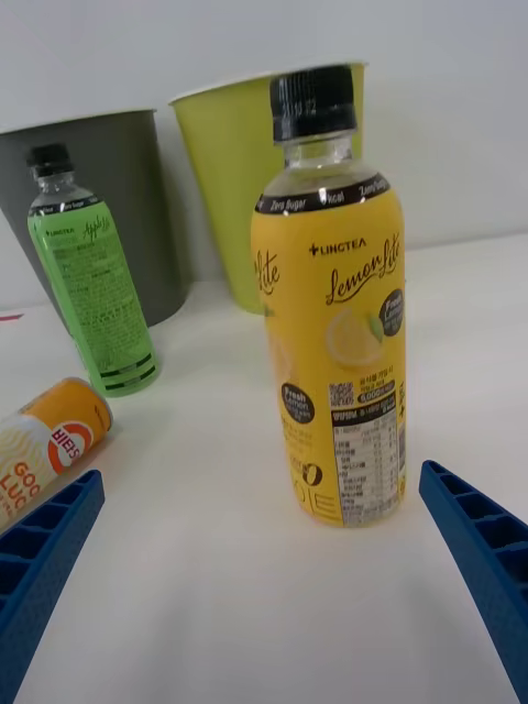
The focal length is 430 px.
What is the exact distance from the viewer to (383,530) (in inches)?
8.90

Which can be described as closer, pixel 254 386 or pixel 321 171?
pixel 321 171

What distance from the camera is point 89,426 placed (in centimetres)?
30.4

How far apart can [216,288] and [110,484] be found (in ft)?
1.202

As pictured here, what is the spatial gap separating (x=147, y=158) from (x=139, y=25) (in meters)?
0.165

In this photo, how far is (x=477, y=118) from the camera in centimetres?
53.1

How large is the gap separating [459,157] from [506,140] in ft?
0.194

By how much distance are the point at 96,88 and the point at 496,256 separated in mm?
538

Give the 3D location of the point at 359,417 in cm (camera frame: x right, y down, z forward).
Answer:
(4.2, 2.8, 18.9)

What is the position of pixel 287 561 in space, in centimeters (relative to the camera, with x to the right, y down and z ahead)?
(1.3, 10.7, 22.0)

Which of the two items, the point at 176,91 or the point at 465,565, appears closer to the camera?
the point at 465,565

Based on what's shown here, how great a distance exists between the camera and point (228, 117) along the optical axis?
0.385 m

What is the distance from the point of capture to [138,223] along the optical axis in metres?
0.468

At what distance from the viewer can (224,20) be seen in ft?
1.585

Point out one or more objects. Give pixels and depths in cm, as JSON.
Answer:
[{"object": "upright yellow-labelled bottle", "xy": [329, 319], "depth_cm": 16.7}, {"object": "green-labelled bottle", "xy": [92, 288], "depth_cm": 33.8}, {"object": "slim orange-and-cream can", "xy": [51, 435], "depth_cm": 28.1}, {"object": "light green bin", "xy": [237, 198], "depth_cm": 43.3}, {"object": "gray bin", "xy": [145, 220], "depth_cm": 47.6}]

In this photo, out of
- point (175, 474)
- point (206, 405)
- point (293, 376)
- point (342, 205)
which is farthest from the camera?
point (206, 405)

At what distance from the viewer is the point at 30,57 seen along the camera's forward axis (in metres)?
0.504

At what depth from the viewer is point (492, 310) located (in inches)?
16.46
